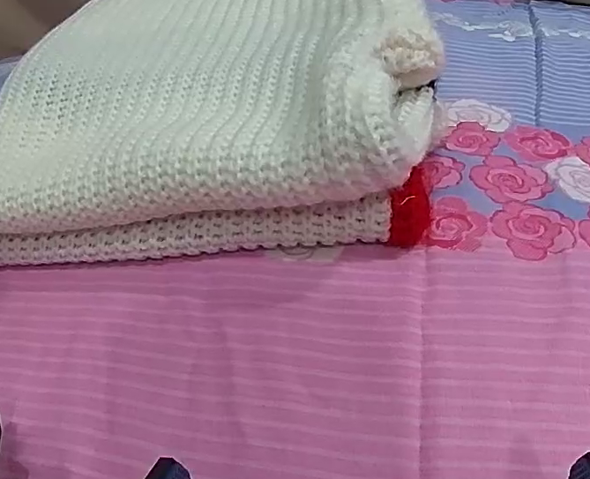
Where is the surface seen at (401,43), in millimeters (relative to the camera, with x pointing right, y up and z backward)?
(34, 68, -177)

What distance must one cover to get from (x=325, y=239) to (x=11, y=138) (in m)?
0.15

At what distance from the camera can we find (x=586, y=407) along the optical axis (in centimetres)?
12.9

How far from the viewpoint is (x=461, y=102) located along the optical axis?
0.28 metres

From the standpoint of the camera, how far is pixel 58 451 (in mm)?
147

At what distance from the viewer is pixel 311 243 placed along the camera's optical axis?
0.20 metres

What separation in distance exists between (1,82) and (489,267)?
0.43 m

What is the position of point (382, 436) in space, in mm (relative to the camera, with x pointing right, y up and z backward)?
(22, -52, -136)

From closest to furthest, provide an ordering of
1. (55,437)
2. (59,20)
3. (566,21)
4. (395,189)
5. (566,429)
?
(566,429) < (55,437) < (395,189) < (566,21) < (59,20)

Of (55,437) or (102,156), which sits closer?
(55,437)

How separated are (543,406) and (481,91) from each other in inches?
8.03

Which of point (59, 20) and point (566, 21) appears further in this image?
point (59, 20)

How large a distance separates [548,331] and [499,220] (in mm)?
57

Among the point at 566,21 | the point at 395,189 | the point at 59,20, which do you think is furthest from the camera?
the point at 59,20

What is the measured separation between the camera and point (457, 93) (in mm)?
286

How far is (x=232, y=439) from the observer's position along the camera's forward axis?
142mm

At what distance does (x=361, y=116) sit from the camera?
15.6 cm

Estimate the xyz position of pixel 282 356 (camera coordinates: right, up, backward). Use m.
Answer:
(-0.004, -0.035, -0.163)

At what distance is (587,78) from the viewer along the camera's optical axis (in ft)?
0.95

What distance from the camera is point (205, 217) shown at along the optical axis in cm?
19.5

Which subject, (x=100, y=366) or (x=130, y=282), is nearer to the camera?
(x=100, y=366)

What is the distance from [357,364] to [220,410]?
4.2cm

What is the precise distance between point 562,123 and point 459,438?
193mm
